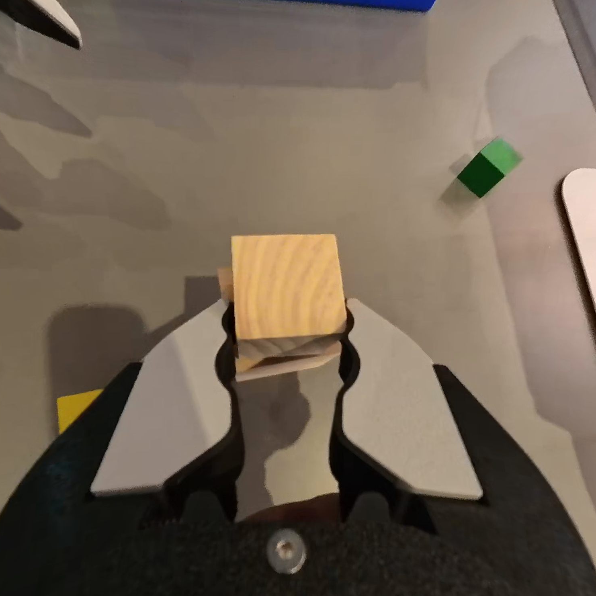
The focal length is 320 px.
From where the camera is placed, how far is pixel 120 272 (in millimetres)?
197

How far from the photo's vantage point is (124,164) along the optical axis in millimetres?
222

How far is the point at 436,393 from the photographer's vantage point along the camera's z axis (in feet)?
0.266

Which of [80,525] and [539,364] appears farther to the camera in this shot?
[539,364]

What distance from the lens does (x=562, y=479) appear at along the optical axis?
19.5 centimetres

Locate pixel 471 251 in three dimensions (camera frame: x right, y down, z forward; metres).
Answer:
(0.126, -0.031, 0.243)

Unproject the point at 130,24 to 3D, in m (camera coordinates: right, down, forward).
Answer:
(-0.127, -0.203, 0.264)

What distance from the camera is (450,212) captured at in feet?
0.826

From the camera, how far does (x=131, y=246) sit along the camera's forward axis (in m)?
0.204

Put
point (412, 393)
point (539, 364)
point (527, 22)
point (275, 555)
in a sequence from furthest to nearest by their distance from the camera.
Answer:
point (527, 22), point (539, 364), point (412, 393), point (275, 555)

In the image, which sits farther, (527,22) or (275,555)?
(527,22)

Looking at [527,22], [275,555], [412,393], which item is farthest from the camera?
[527,22]

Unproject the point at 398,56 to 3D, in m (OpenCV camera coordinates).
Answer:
(0.085, -0.201, 0.299)

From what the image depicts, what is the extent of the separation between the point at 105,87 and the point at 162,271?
146 mm

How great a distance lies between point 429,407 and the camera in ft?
0.252

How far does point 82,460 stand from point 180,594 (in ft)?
0.117

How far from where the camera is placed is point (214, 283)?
20.4 cm

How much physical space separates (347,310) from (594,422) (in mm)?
217

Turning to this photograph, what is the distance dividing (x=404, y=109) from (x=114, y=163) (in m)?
0.225

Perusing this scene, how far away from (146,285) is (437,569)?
195 millimetres

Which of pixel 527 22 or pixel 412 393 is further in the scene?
pixel 527 22

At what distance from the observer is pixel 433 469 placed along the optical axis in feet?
0.205

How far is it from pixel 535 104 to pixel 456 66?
77 mm
